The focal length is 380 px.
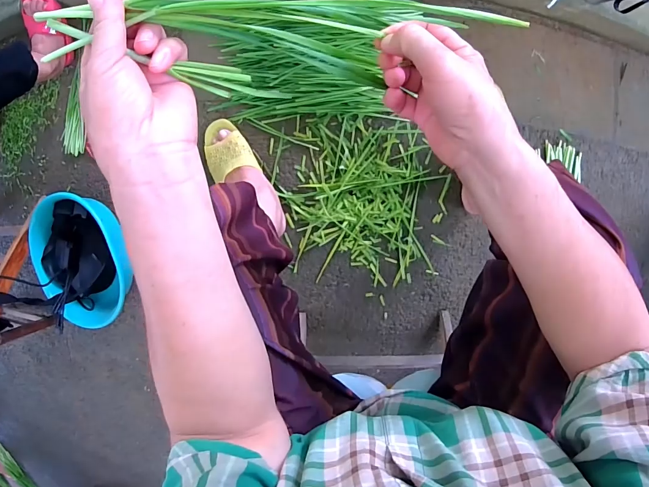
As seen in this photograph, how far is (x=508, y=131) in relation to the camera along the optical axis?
215 millimetres

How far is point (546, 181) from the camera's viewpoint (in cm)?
21.9

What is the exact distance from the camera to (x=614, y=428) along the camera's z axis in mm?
165

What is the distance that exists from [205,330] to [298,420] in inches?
6.94

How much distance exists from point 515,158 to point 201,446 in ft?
0.960

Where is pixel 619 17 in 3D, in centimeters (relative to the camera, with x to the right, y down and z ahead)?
(60.4, -45.6, 48.4)

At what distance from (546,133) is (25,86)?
1115 mm

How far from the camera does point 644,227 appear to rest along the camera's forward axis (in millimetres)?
718

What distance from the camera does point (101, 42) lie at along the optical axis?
0.543 ft

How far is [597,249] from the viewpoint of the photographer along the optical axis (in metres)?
0.218

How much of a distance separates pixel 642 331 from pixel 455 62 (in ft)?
0.804

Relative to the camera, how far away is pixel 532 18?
617 millimetres

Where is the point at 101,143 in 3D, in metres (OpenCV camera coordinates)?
(-0.124, -0.053, 0.176)

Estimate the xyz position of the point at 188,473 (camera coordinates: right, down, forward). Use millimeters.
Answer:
(-97, 163, 216)

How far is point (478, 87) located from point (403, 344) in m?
0.710

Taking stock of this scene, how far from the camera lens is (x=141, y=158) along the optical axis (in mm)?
182

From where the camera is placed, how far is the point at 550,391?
0.303m
